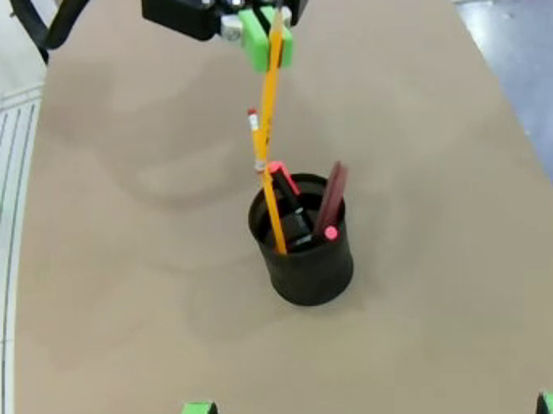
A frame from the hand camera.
### camera to the spot at column 170, row 276 distance pls
It's 59.4 centimeters away.

### depth from camera for the spot at column 7, row 81
Around 199.5 centimeters.

### Find the distance between the spot at column 308, row 86 and the camera.
Looks like 71.4 centimeters.

### Compute the depth of the spot at column 0, row 187 in camera coordinates.
It's about 90.8 centimeters away.

### How much distance lies between the spot at column 7, row 81 and the spot at column 519, row 52, point to point?
They're about 190.2 centimeters apart.

### Estimate how far from the lens the spot at column 519, row 52 is.
Close to 200.7 centimeters.

